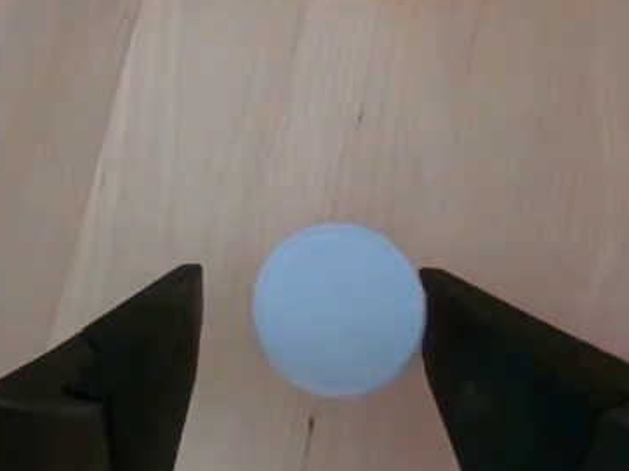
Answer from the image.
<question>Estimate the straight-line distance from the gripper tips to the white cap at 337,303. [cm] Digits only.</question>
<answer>2.5</answer>
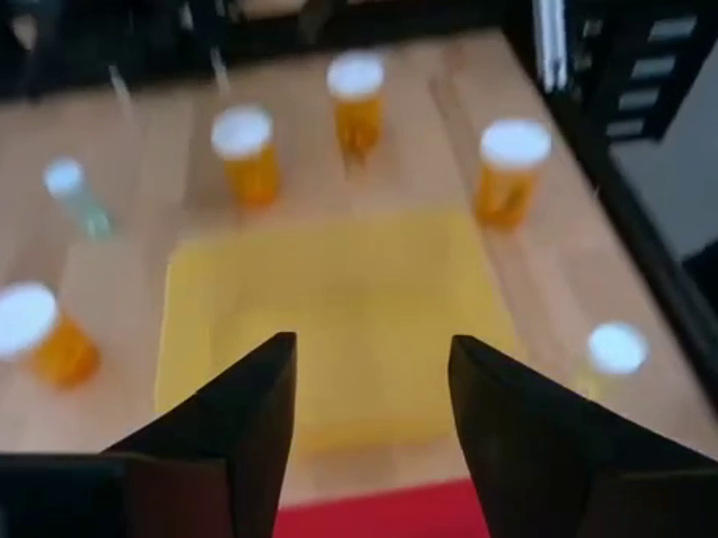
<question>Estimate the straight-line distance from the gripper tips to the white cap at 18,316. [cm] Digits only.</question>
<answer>27.6</answer>
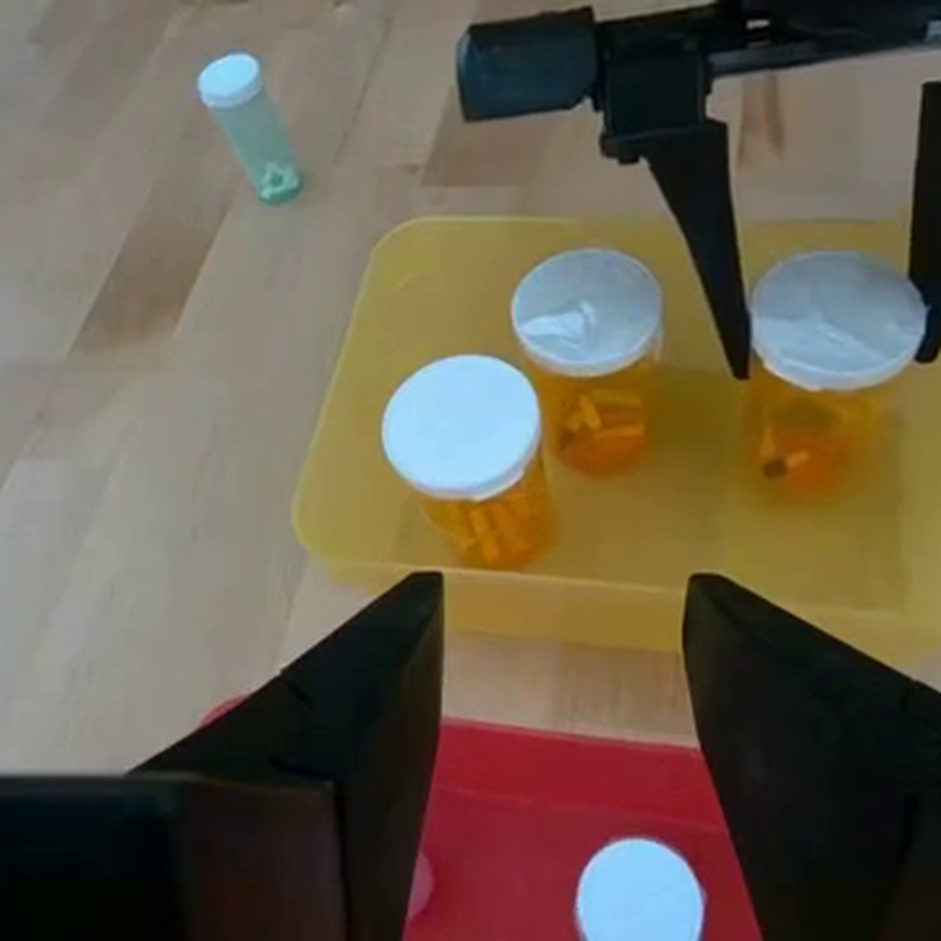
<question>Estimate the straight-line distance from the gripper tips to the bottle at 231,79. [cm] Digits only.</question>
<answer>32.7</answer>
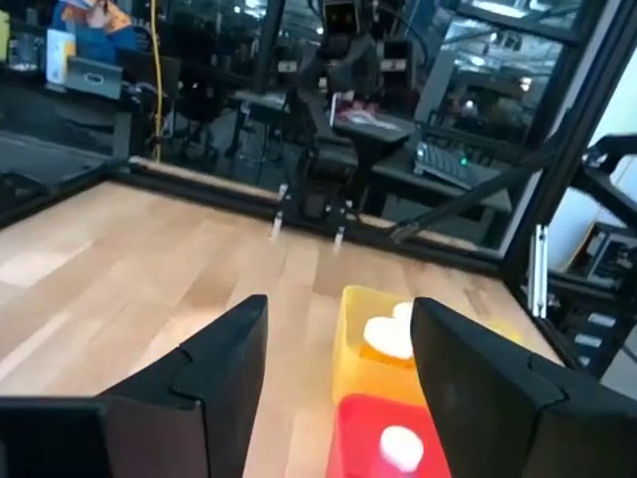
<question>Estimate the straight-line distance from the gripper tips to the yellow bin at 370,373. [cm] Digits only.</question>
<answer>24.9</answer>
